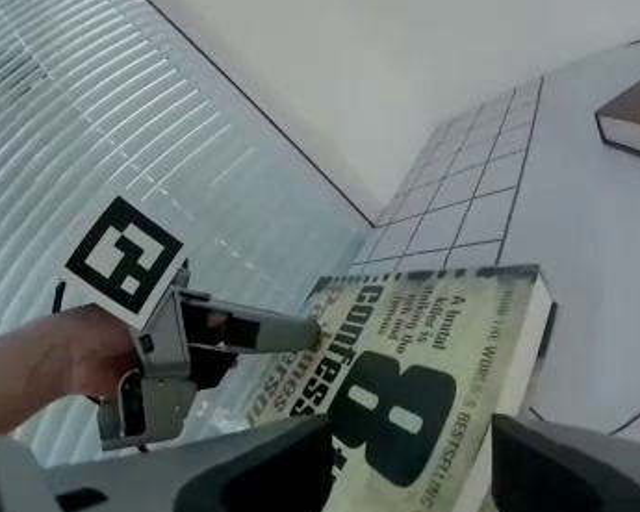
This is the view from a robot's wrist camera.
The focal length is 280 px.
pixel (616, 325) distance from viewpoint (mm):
81
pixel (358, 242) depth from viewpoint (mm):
424
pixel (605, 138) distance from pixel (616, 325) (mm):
171
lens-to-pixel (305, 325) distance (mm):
230
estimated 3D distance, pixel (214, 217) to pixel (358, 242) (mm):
201
